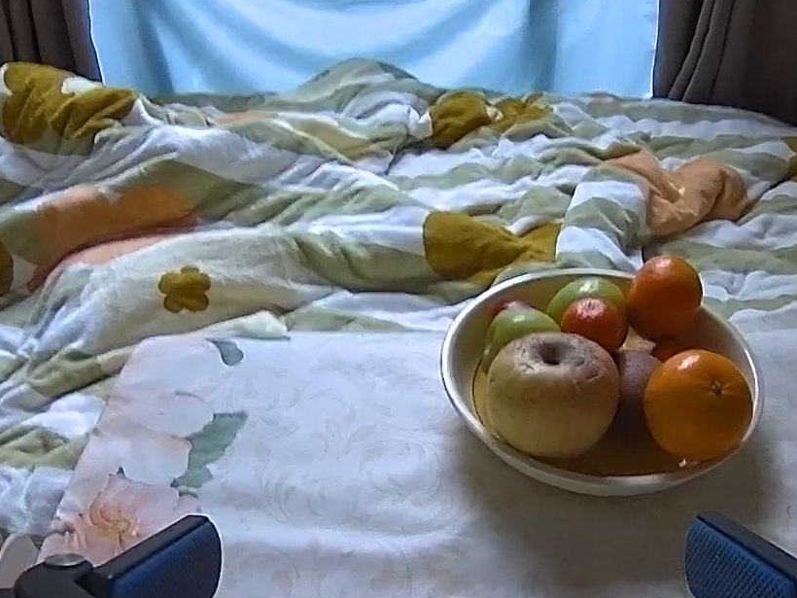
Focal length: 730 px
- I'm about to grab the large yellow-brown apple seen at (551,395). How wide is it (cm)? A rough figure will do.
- 7 cm
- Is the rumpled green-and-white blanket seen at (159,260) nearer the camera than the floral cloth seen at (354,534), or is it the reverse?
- the floral cloth
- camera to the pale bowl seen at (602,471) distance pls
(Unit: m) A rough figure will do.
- 0.39 m
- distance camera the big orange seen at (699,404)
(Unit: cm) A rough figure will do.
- 35 cm
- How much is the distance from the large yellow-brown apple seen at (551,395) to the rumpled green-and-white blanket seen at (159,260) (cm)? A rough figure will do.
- 65 cm
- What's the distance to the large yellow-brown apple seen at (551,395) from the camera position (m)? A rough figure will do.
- 0.35 m
